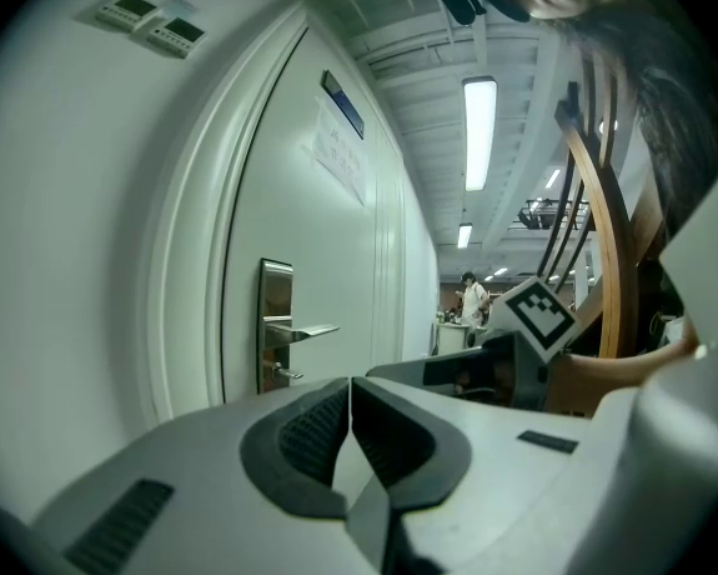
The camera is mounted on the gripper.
Operator: What's the distance to point (306, 135) from the camera position, in cm?
Robot: The depth is 37 centimetres.
Operator: What distance is there between the lock plate at (276, 324) and the key at (281, 373), in cm?
Robot: I'd say 9 centimetres.
Operator: Relative to the lock plate at (276, 324), how far back does point (436, 186) sit, in cm?
Robot: 184 centimetres.
Operator: I'm trying to figure out if the key at (281, 373) or point (468, 361) is closer to the camera. Which?
Robot: The nearer one is point (468, 361).
Operator: distance from camera to point (505, 316), in cm?
Robot: Depth: 13 centimetres.
Operator: what is distance of point (265, 288) to the camera
Give it in cm.
Robot: It's roughly 29 centimetres from the lens.
Operator: Tell me which of point (322, 244) and point (376, 455) is more distant from the lens.
Robot: Point (322, 244) sits farther back.
